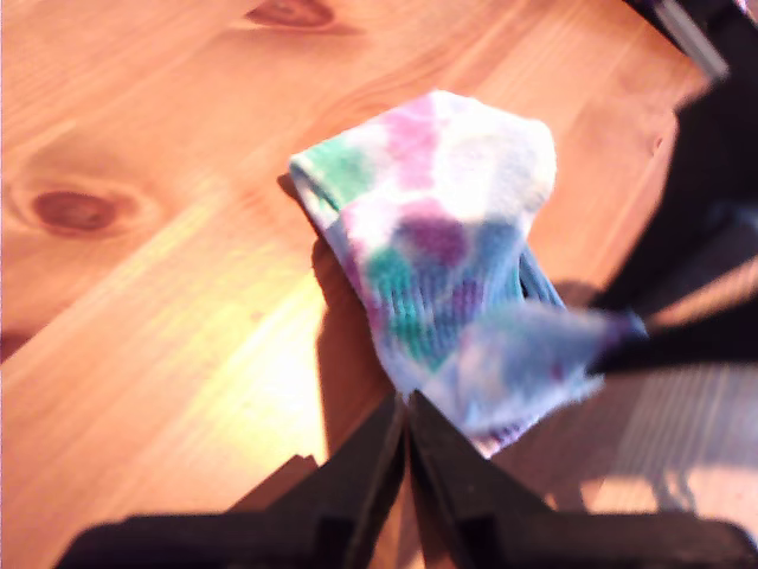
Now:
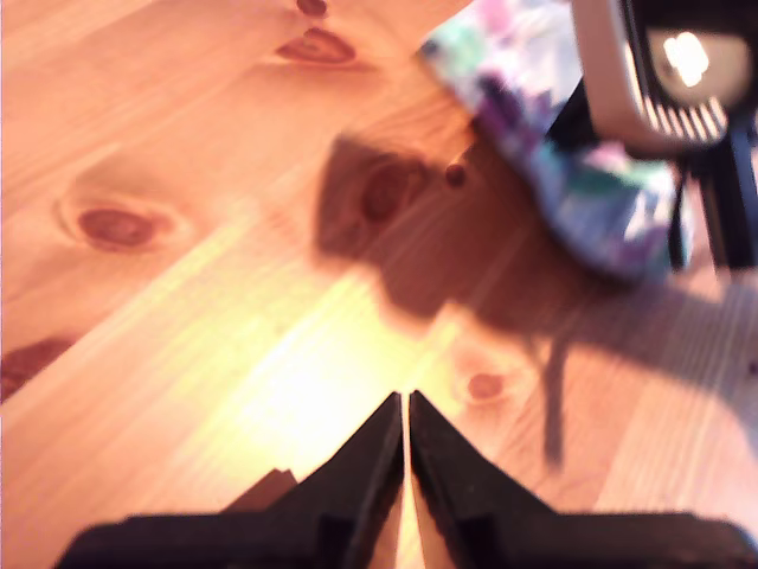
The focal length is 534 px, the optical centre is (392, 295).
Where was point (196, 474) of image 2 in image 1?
[168, 471]
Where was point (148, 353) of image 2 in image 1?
[114, 345]
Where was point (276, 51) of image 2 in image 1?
[247, 15]
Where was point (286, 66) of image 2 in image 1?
[257, 32]
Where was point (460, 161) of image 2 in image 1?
hidden
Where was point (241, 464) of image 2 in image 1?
[217, 458]
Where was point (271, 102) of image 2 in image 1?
[242, 70]
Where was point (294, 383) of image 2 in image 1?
[272, 371]
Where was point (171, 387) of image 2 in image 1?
[139, 380]
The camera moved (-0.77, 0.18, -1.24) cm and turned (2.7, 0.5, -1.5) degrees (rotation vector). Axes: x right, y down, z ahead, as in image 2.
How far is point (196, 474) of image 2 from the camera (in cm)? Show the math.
Same point in image 1: (168, 471)
Lens distortion: small
Without the rotation = (168, 471) rotated by (-2.7, -0.5, 1.5) degrees = (154, 494)
Parallax in x = 154 - 196 = -42 px
Pixels from centre = 154 - 392 = -238 px
Depth = (focal length * move right - pixels from centre * move ahead) / parallax = (534 * (-0.77) - (-238) * (-1.24)) / (-42) = (-411.18 - 295.12) / (-42) = -706.3 / (-42) = 16.8 cm
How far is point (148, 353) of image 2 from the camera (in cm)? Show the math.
Same point in image 1: (114, 345)
Lens distortion: small
Without the rotation = (114, 345) rotated by (-2.7, -0.5, 1.5) degrees = (105, 363)
Parallax in x = 105 - 148 = -43 px
Pixels from centre = 105 - 392 = -287 px
Depth = (focal length * move right - pixels from centre * move ahead) / parallax = (534 * (-0.77) - (-287) * (-1.24)) / (-43) = (-411.18 - 355.88) / (-43) = -767.06 / (-43) = 17.8 cm
